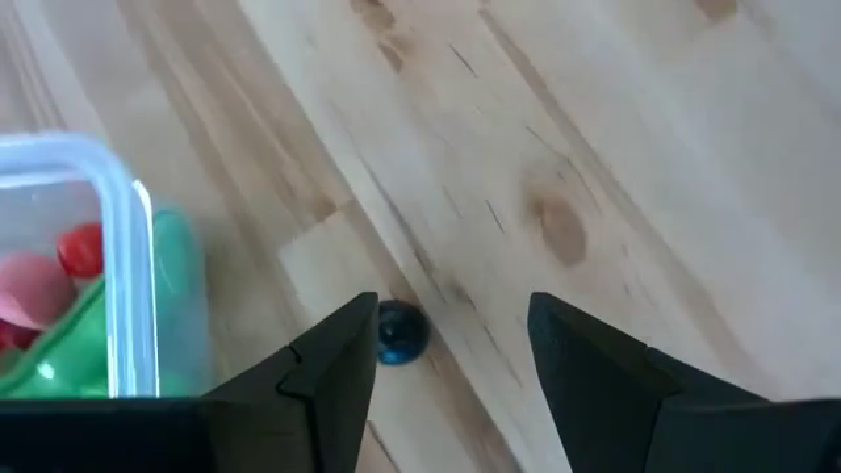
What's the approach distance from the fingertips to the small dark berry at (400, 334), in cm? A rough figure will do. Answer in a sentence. Counting only the direction the gripper points, the small dark berry at (400, 334) is ahead of the jaw tips by 5 centimeters.
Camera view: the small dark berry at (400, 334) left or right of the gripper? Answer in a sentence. With the gripper as reference, the small dark berry at (400, 334) sits to the left.
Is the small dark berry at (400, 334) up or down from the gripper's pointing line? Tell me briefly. Go down.
